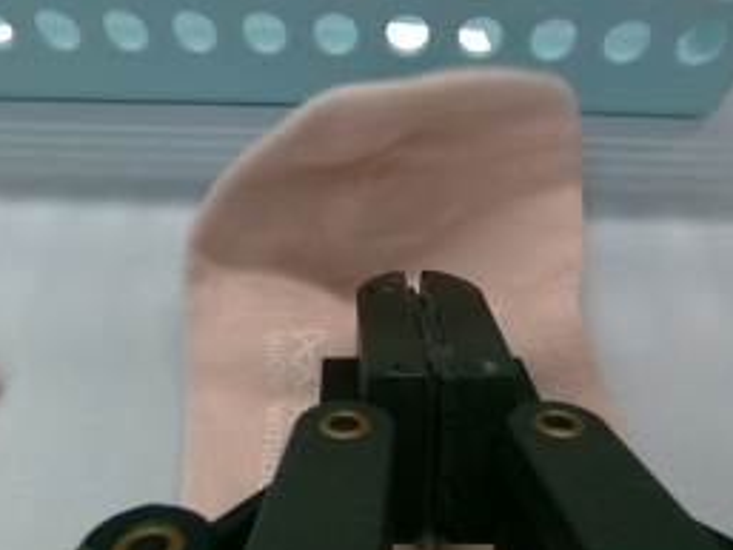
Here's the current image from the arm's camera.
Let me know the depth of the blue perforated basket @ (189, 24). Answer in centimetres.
13.0 centimetres
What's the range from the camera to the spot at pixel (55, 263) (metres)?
0.128 metres
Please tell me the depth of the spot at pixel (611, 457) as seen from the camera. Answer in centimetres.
6.0 centimetres
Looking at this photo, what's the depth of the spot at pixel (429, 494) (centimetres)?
7.3 centimetres
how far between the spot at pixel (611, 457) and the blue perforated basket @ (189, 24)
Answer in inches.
4.6 inches
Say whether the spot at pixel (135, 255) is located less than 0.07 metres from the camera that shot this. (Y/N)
N
